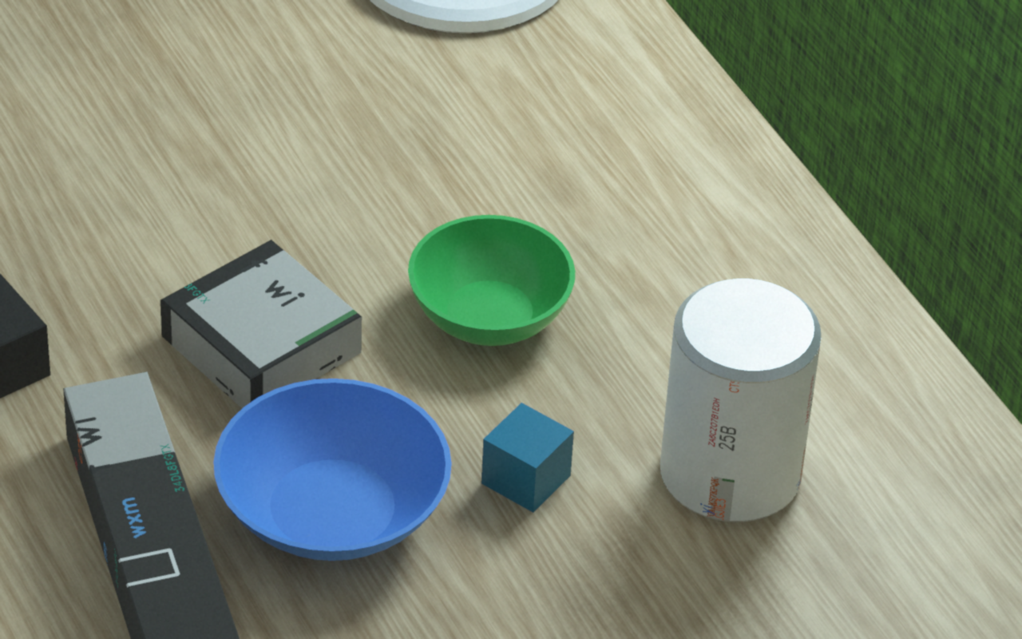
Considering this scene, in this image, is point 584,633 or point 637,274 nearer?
point 584,633

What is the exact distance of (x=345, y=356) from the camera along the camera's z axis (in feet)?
6.210

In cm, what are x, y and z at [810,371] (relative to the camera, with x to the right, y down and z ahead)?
(15.0, 2.6, 176.7)

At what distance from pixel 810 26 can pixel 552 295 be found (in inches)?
19.62

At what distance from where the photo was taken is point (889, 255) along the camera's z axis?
2.345m

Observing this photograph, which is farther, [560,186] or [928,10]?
[928,10]

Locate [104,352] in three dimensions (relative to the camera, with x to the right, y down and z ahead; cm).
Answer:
(-21.8, 1.8, 189.5)

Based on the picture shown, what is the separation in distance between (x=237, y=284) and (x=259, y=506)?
14.5 centimetres

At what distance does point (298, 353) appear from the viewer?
186.1 cm

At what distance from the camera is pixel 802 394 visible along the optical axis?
1.772m

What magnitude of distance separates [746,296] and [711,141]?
268 millimetres

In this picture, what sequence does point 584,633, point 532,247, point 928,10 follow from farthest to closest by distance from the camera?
point 928,10
point 532,247
point 584,633

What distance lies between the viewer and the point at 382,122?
2038mm

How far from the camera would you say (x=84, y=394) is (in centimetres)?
181.8

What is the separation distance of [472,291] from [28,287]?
0.242 metres

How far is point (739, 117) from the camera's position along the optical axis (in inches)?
80.86

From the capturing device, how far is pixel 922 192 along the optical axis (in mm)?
2276

